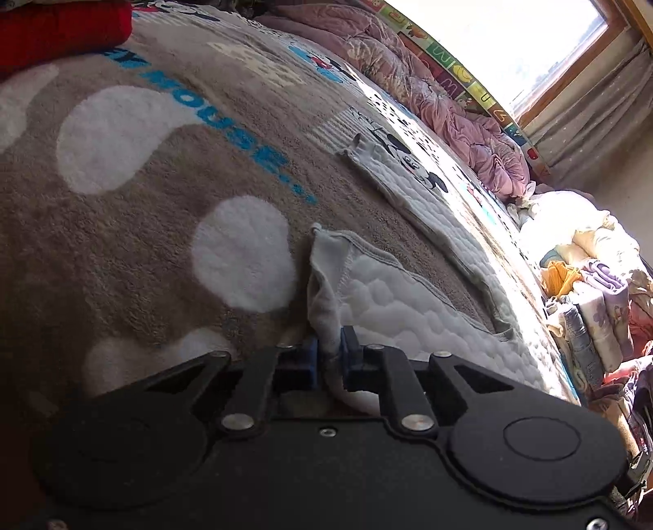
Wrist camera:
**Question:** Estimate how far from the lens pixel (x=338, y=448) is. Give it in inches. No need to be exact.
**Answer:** Roughly 2 in.

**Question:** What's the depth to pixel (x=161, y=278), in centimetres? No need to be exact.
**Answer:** Roughly 11 cm.

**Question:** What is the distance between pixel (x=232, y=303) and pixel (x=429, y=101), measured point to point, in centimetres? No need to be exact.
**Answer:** Roughly 148 cm.

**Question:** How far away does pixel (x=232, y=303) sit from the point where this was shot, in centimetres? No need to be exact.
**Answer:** Roughly 13 cm.

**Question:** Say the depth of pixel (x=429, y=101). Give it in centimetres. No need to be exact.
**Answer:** Roughly 126 cm.

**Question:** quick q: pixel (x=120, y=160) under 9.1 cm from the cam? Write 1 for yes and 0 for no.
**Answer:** 0

